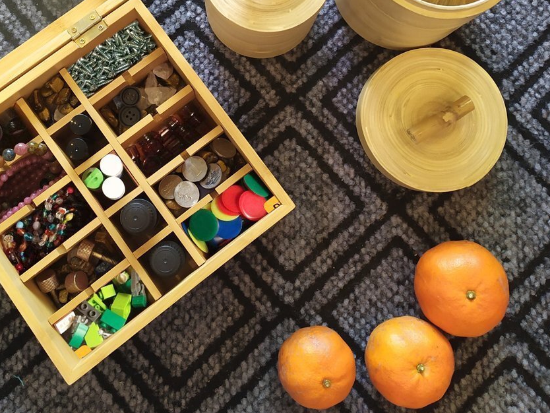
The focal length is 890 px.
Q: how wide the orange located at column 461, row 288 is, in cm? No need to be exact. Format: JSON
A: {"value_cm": 7}
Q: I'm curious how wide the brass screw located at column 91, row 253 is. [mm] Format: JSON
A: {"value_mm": 16}
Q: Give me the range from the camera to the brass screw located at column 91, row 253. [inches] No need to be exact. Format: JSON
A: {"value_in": 27}
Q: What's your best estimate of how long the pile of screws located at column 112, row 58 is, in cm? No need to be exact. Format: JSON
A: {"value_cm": 7}
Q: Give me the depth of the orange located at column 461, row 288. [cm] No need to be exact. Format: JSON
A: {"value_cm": 71}
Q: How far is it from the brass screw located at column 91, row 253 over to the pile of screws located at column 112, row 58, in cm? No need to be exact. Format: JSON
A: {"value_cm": 15}
